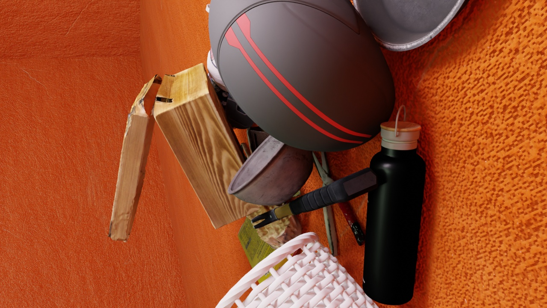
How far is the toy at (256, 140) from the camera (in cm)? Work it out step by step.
Edge pixels: (252, 127), (294, 196)
Real size parallel to the image plane ~ 15.7 cm
Size in the image = sqrt((294 - 252)**2 + (196 - 127)**2) = 81 px
Focal length ~ 390 px
Distance = focal length * real size / size in the image = 390 * 15.7 / 81 = 75.6 cm
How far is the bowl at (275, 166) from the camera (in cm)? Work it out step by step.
Edge pixels: (291, 146), (253, 203)
Real size parallel to the image plane ~ 10.0 cm
Size in the image = sqrt((291 - 253)**2 + (203 - 146)**2) = 69 px
Distance = focal length * real size / size in the image = 390 * 10.0 / 69 = 56.5 cm
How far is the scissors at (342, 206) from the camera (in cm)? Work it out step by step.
Edge pixels: (321, 152), (359, 245)
Real size parallel to the image plane ~ 16.2 cm
Size in the image = sqrt((359 - 321)**2 + (245 - 152)**2) = 100 px
Distance = focal length * real size / size in the image = 390 * 16.2 / 100 = 63.2 cm
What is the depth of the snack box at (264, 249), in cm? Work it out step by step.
Edge pixels: (241, 225), (279, 268)
Real size parallel to the image plane ~ 12.6 cm
Size in the image = sqrt((279 - 241)**2 + (268 - 225)**2) = 57 px
Distance = focal length * real size / size in the image = 390 * 12.6 / 57 = 86.2 cm
